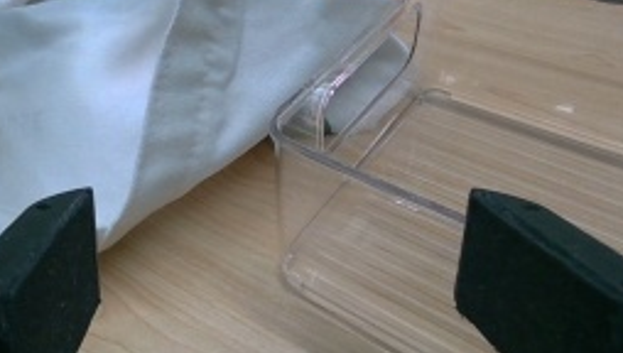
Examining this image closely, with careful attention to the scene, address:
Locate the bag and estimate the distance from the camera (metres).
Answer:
[116, 64], 0.244 metres

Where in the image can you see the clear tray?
(523, 50)

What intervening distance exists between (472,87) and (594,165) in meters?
0.076

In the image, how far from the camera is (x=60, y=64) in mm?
245

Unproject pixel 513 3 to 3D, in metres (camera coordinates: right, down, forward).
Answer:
(0.134, -0.117, 0.385)

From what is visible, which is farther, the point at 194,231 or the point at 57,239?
the point at 194,231

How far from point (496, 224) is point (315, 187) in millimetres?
86

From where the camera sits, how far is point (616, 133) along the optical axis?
0.946 feet

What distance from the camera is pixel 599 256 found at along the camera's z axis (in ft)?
0.262

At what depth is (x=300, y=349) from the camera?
0.196 meters

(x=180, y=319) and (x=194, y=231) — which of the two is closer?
(x=180, y=319)

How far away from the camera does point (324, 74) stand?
0.613ft

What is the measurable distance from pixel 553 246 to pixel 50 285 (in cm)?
7.3

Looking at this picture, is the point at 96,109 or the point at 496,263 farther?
the point at 96,109

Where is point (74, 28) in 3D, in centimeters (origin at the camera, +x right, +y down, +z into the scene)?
(-11.6, -7.3, 24.9)

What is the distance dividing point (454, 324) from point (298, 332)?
5.8cm

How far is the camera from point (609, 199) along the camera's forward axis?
256mm

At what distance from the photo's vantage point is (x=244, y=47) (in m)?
0.207

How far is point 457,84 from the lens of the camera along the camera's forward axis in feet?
1.037
